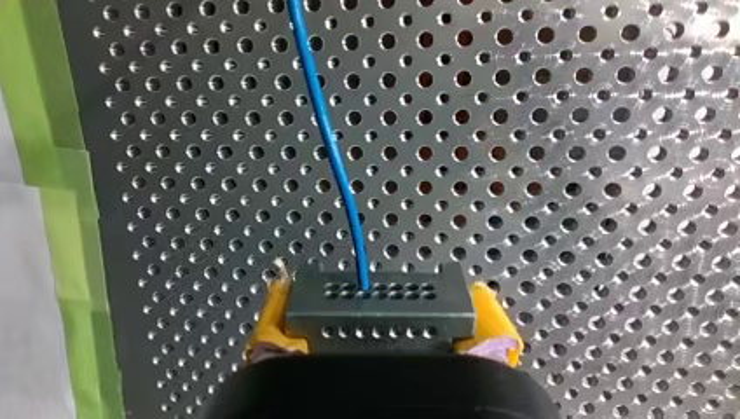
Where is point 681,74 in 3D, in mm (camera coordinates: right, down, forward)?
(153, -74, 261)

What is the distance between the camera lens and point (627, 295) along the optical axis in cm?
30.1

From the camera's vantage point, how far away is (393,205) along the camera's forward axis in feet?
1.012

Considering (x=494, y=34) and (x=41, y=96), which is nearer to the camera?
(x=494, y=34)

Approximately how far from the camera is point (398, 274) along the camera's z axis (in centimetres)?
12.4

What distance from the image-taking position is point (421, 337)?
113mm

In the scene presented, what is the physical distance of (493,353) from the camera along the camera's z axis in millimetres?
111

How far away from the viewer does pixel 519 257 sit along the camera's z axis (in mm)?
305

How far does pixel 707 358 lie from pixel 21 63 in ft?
1.464

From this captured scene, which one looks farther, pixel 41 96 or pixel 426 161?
pixel 41 96

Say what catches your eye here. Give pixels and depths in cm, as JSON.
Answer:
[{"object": "perforated tabletop", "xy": [568, 131], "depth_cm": 27.9}, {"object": "dark connector", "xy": [381, 302], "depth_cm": 11.5}]

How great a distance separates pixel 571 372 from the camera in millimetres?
323

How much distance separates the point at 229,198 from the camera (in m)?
0.326

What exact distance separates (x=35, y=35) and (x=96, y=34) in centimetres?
4.1

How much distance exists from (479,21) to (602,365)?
0.212 meters

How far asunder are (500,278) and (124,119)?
0.247 meters

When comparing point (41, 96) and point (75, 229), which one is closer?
point (41, 96)

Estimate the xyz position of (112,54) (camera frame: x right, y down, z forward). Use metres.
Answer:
(-0.152, -0.099, 0.310)
